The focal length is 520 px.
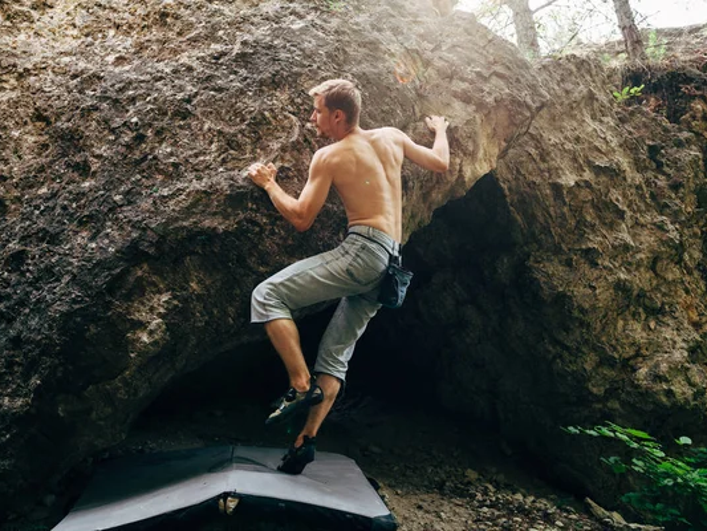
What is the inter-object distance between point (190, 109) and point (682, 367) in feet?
14.6

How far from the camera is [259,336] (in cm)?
354

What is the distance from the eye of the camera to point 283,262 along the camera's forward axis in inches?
131

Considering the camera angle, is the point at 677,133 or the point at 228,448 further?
the point at 677,133

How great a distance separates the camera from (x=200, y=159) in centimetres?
322

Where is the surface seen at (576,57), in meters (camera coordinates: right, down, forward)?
(2.22, -2.07, 5.27)

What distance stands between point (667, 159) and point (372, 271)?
13.2ft

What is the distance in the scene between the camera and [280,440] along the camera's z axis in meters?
5.15

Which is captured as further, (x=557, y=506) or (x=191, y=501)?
(x=557, y=506)

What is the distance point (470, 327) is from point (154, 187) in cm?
347

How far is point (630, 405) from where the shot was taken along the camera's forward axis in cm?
454

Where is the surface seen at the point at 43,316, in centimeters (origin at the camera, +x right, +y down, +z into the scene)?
(-175, 29, 291)

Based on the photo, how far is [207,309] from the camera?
3227 millimetres

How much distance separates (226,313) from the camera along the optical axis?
10.7ft

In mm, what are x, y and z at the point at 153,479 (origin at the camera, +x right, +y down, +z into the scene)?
(-1269, 1357, 3292)

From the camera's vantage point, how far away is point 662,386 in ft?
14.6

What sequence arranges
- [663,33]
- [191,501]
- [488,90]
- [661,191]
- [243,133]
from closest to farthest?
[191,501] → [243,133] → [488,90] → [661,191] → [663,33]

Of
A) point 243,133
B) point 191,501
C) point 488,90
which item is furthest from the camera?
point 488,90

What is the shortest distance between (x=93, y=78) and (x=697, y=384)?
5.26 metres

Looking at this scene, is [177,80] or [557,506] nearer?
[177,80]

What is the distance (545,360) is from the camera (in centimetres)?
484

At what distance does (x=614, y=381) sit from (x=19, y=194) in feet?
15.7

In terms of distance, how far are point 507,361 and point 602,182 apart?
1.93 m
